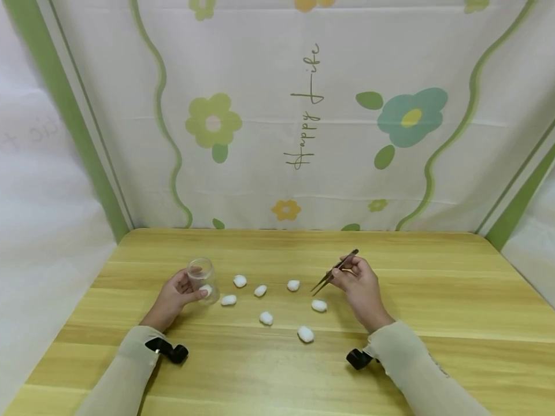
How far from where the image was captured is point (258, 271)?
66.5 cm

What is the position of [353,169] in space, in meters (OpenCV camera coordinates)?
(0.180, -0.103, 0.676)

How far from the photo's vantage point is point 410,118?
59.2 centimetres

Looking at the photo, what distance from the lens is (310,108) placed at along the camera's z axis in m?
0.575

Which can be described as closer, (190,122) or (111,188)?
(190,122)

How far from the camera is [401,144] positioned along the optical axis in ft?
2.070

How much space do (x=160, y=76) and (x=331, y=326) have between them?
0.663 metres

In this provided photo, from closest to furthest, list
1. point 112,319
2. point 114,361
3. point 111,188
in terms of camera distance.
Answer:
1. point 114,361
2. point 112,319
3. point 111,188

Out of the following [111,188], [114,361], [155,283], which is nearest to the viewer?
[114,361]

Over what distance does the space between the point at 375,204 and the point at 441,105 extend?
0.928 ft

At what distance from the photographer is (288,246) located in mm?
746

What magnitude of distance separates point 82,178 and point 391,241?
0.800 meters

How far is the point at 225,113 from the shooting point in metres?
0.575

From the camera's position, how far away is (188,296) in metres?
0.517

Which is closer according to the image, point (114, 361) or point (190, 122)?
point (114, 361)

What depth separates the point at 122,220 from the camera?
75.4 centimetres

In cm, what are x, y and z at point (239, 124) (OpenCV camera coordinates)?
(-8.5, -20.6, 59.3)

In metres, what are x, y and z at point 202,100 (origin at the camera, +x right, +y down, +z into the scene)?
(-0.158, -0.252, 0.552)

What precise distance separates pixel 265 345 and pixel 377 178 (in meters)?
0.491

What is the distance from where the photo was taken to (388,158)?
0.653 m

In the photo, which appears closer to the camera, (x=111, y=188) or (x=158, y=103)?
(x=158, y=103)

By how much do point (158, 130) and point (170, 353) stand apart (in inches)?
20.56

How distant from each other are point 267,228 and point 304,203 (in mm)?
142
